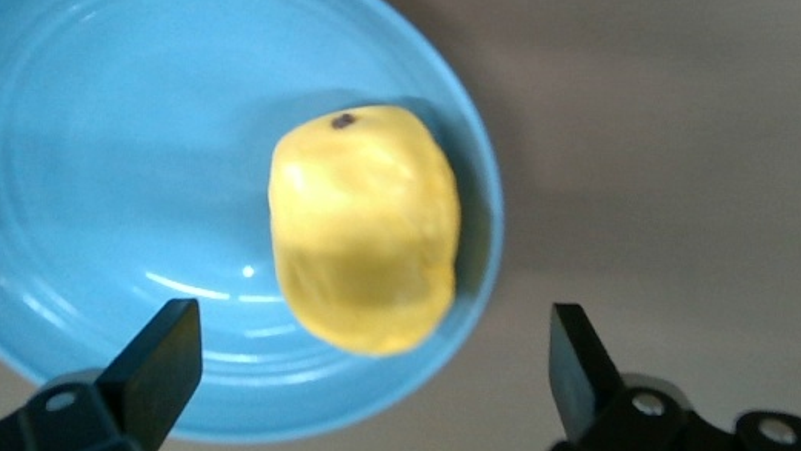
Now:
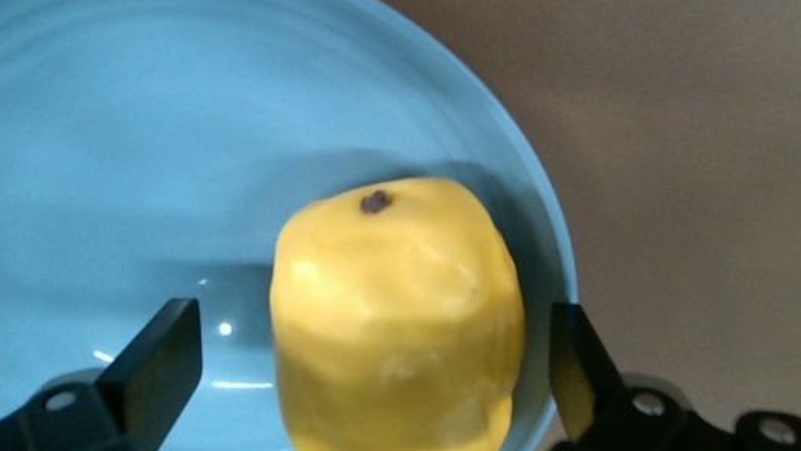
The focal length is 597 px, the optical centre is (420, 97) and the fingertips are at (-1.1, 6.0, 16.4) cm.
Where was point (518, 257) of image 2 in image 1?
[457, 170]
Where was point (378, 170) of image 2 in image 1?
[351, 102]
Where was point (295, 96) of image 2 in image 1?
[288, 48]
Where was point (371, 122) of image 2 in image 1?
[346, 67]
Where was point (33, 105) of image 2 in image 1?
[85, 63]
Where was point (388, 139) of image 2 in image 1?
[359, 80]
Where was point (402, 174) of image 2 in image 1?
[366, 104]
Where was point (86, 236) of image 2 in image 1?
[131, 164]
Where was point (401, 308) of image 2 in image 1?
[359, 193]
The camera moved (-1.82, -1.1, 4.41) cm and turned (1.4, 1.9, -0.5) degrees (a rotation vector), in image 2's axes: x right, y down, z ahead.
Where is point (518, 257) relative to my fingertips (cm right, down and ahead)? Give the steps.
Match in image 1: (457, 170)
Lens distortion: small
Corrected for the turn = (457, 170) rotated by (-1.4, -1.9, 0.5) degrees = (437, 185)
Shift in x = 437 - 518 = -81 px
Pixels from centre = 437 - 420 = 17 px
Depth = (focal length * move right - pixels from centre * move ahead) / shift = (597 * (-1.82) - 17 * 4.41) / (-81) = (-1086.54 - 74.97) / (-81) = -1161.51 / (-81) = 14.3 cm
Right of the camera = (x - centre x) * depth / focal length = (518 - 420) * 14.3 / 597 = 2.3 cm
Down from the camera = (y - centre y) * depth / focal length = (257 - 97) * 14.3 / 597 = 3.8 cm
Offset = (right, down, depth) - fingertips = (2.3, 3.8, 14.3) - (-1.1, 6.0, 16.4) = (3.4, -2.2, -2.1) cm
Would the fingertips close on that exact spot? no
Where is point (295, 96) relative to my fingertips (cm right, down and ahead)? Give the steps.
Match in image 1: (288, 48)
Lens distortion: small
Corrected for the turn = (288, 48) rotated by (-1.4, -1.9, 0.5) degrees = (268, 61)
Shift in y = 61 - 96 = -35 px
Pixels from centre = 61 - 97 = -36 px
Depth = (focal length * move down - pixels from centre * move ahead) / shift = (597 * (-1.1) - (-36) * 4.41) / (-35) = (-656.7 - (-158.76)) / (-35) = -497.94 / (-35) = 14.2 cm
Right of the camera = (x - centre x) * depth / focal length = (295 - 420) * 14.2 / 597 = -3.0 cm
Down from the camera = (y - centre y) * depth / focal length = (96 - 97) * 14.2 / 597 = 0.0 cm
Offset = (right, down, depth) - fingertips = (-3.0, 0.0, 14.2) - (-1.1, 6.0, 16.4) = (-1.9, -6.0, -2.2) cm
Would the fingertips close on that exact spot? no
